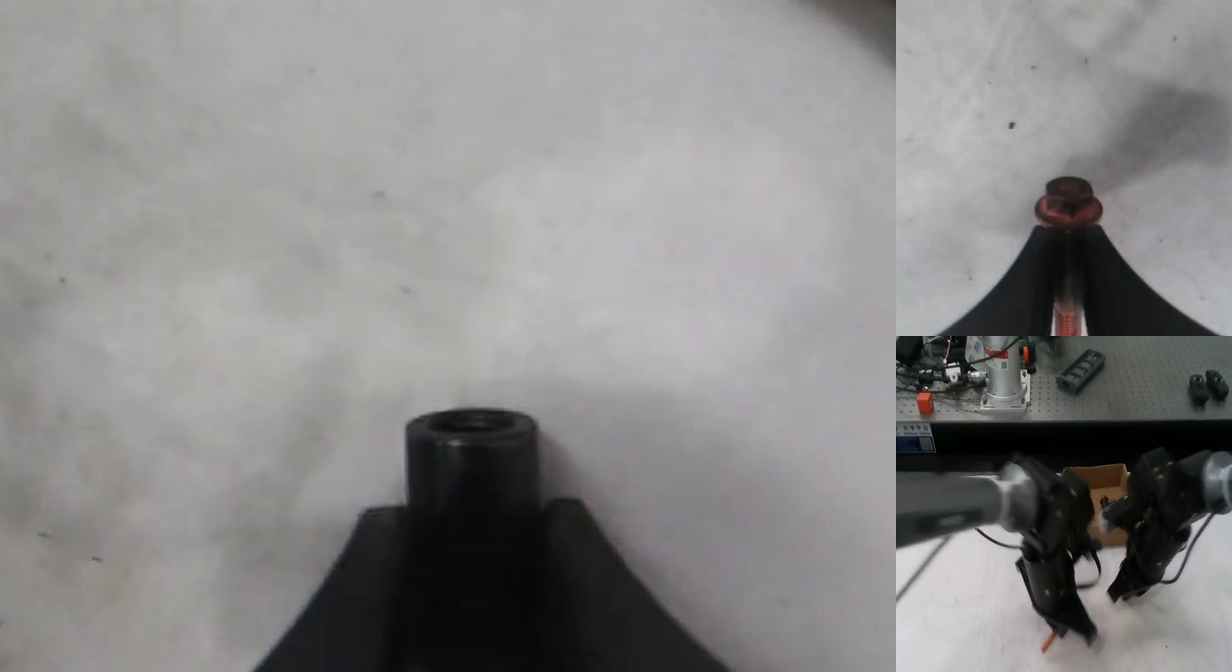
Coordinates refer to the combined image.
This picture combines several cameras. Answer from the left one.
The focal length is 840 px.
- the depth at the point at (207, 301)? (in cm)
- 11.9 centimetres.
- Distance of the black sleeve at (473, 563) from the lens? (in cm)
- 10.7 centimetres.
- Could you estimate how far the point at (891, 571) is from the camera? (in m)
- 0.123 metres.
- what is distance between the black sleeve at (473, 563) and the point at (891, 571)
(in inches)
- 2.5 inches.
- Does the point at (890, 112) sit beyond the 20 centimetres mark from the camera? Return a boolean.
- False
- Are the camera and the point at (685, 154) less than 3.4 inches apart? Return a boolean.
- False
